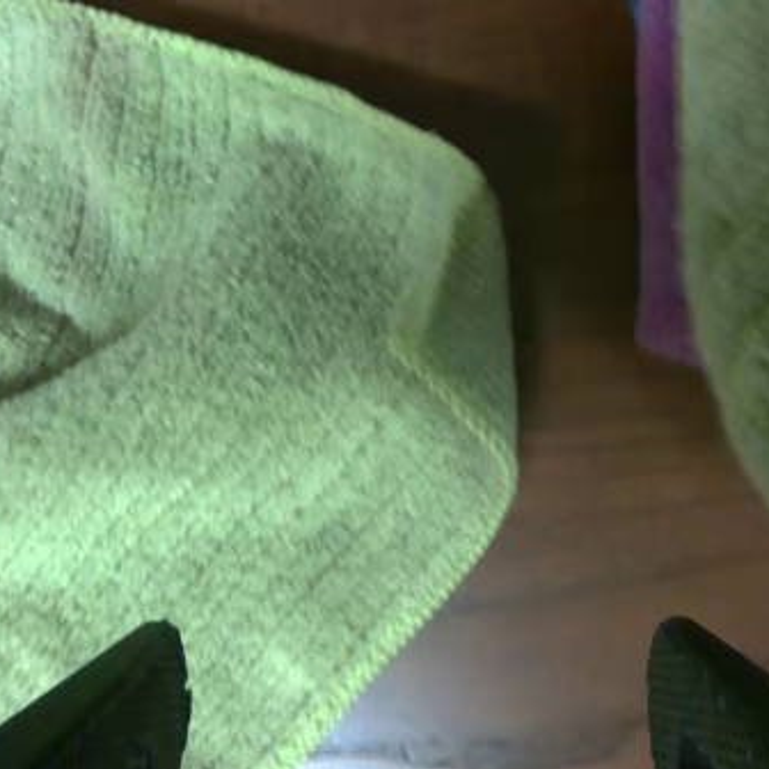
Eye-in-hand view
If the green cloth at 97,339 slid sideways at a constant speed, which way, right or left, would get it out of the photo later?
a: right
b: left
a
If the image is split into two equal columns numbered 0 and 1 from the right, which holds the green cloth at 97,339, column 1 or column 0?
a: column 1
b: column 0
a
